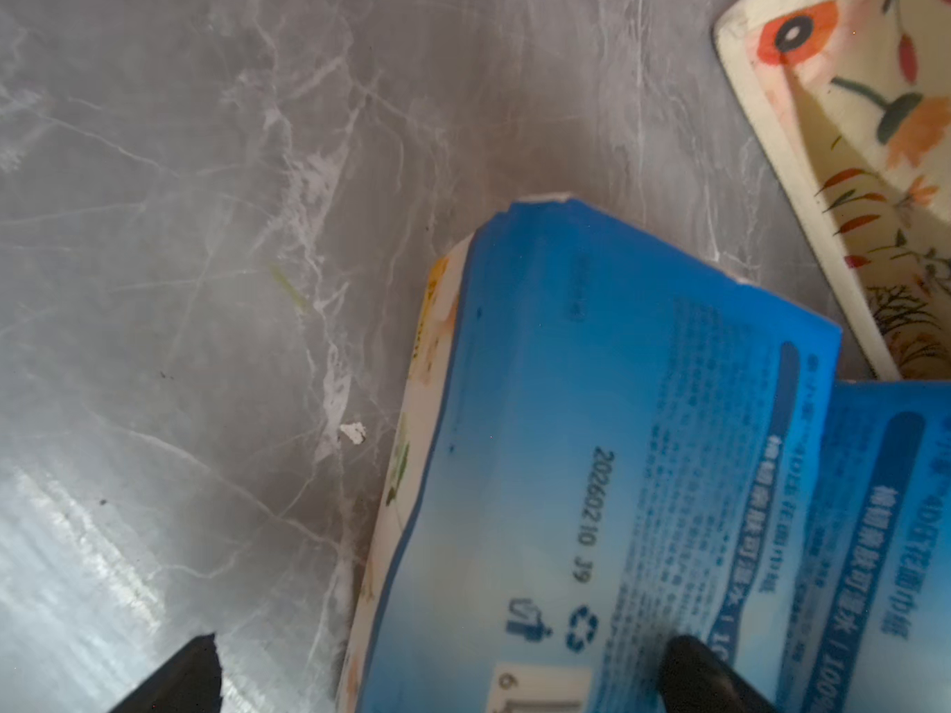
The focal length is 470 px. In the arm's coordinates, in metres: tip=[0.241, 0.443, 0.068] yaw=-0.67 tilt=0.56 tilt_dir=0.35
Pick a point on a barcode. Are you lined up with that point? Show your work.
Barcode: pixel (537, 696)
Where the gripper would land: (446, 665)
Gap right in the image ≈ 0.008 m
Gap up in the image ≈ 0.005 m (measured in the arm's xy plane; from this camera angle, the point appears below the landing spot)
Image right, in the arm's axes = (cos(yaw), sin(yaw)) = (cos(-0.67), sin(-0.67)) = (0.784, -0.621)
Image up, in the arm's axes = (-sin(yaw), cos(yaw)) = (0.621, 0.784)
Move = gap right × image right + gap up × image up = 0.008 × (0.784, -0.621) + 0.005 × (0.621, 0.784) = (0.009, -0.001) m
Target = tip + move = (0.241, 0.443) + (0.009, -0.001) = (0.250, 0.442) m
Distance to move = √(0.009² + (-0.001)²) = 0.009 m
Lined up (within 0.02 m)? 0.009 < 0.02, so yes
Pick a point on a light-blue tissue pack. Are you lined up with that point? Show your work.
Light-blue tissue pack: pixel (602, 474)
Where the gripper would land: (446, 665)
Gap right in the image ≈ 0.020 m
Gap up in the image ≈ 0.039 m
Image right, in the arm's axes = (cos(yaw), sin(yaw)) = (cos(-0.67), sin(-0.67)) = (0.784, -0.621)
Image up, in the arm's axes = (-sin(yaw), cos(yaw)) = (0.621, 0.784)
Move = gap right × image right + gap up × image up = 0.020 × (0.784, -0.621) + 0.039 × (0.621, 0.784) = (0.040, 0.018) m
Target = tip + move = (0.241, 0.443) + (0.040, 0.018) = (0.281, 0.461) m
Distance to move = √(0.040² + 0.018²) = 0.044 m
Lined up (within 0.02 m)? 0.044 ≥ 0.02, so no
